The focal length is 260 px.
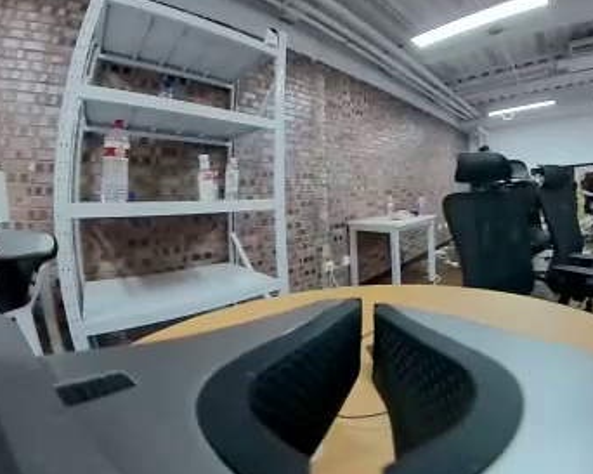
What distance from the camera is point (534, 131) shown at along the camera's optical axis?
283.1 cm

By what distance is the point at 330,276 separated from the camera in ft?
7.981

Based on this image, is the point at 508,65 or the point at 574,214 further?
the point at 508,65

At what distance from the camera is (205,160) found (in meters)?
1.140

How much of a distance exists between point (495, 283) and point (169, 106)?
1566 mm

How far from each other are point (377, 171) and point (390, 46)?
132.8 cm

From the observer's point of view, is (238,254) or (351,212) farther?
(351,212)

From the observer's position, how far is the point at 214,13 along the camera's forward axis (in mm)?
1503

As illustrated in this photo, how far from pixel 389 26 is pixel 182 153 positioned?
94.05 inches

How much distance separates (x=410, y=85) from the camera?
2905 millimetres

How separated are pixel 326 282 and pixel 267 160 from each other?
117.0 centimetres

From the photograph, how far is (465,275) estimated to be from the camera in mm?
1011

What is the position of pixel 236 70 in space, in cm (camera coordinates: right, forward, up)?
(-41.5, 142.3, 96.6)

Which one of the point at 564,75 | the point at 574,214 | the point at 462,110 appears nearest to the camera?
the point at 574,214

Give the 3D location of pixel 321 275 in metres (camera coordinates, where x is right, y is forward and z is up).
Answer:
(0.212, 2.376, -0.338)

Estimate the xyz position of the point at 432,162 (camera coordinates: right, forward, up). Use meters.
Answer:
(1.960, 3.363, 1.046)

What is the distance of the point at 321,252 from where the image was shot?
2346 millimetres

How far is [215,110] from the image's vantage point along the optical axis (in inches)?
42.96

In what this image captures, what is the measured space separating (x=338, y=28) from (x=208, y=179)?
1.759 meters

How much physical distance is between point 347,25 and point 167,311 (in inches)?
96.88

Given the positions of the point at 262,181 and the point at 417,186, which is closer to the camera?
the point at 262,181

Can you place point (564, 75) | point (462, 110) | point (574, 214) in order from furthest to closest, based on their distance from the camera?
point (462, 110) → point (564, 75) → point (574, 214)

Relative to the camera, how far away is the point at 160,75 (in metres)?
1.413
